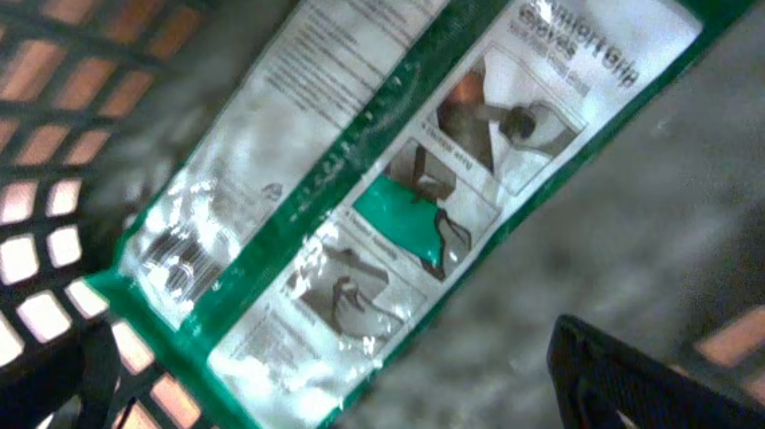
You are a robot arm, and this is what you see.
Q: How much lateral travel brings the tool tip in line with the packet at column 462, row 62?
A: 2.0 inches right
Q: Measured only along the gripper's pointing direction, how far away from the fingertips is the packet?
A: 4.2 inches
Q: Using the camera on my hand, how far up or down is the packet from where I point?
A: 1.6 inches up
